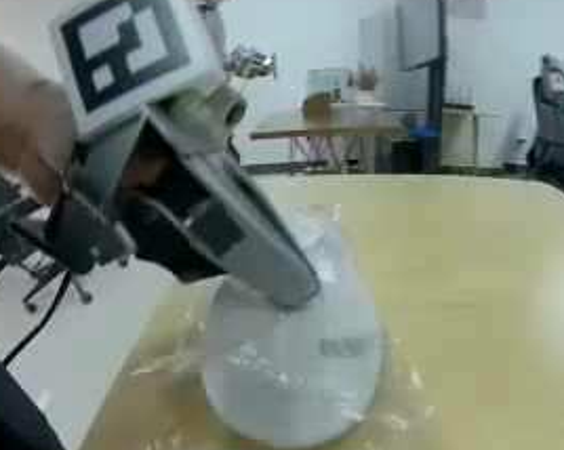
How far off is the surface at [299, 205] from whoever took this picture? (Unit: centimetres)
The depth is 45.3 cm.
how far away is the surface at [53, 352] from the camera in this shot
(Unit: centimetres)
I'd estimate 127.8 cm.
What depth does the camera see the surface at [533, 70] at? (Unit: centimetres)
That's 266.1 cm.
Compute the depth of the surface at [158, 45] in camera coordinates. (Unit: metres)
Around 0.123 m.
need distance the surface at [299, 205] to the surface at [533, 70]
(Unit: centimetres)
That's roughly 371.0 cm.
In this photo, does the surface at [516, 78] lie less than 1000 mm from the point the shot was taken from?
No
